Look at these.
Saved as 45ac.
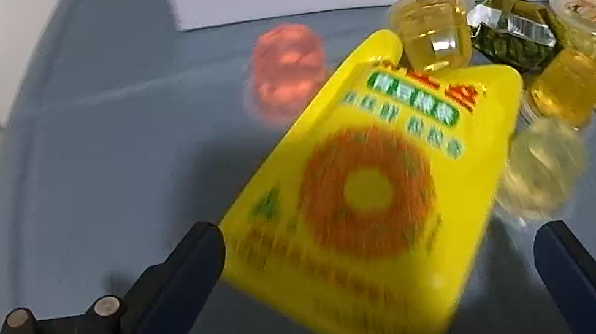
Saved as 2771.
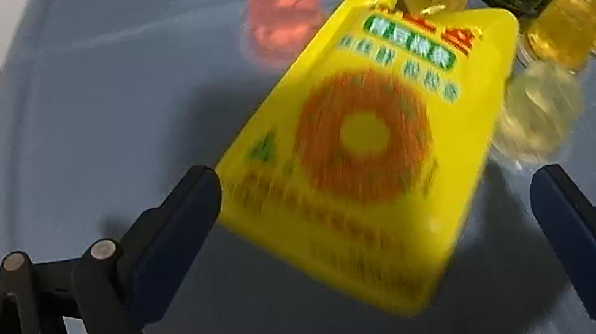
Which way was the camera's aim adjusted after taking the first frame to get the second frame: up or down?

down

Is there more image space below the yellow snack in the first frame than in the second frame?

no

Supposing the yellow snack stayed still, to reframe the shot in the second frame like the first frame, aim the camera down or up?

up

